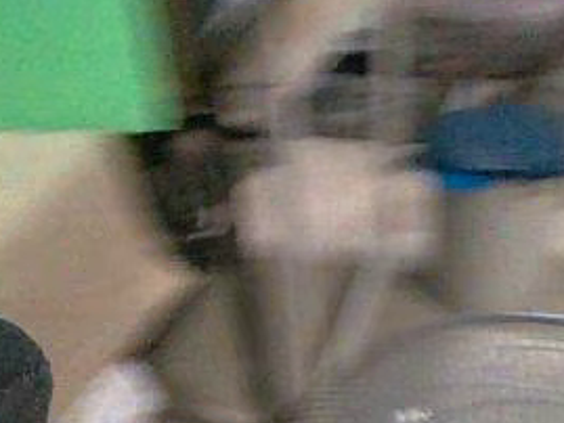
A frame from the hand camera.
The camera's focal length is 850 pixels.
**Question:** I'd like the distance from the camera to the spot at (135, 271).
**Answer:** 49.9 cm

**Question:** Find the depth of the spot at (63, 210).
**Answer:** 45.3 cm

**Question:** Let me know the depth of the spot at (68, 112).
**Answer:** 50.0 cm

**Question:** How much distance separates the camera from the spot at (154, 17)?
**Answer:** 48.1 cm

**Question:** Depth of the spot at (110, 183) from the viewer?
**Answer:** 48.7 cm

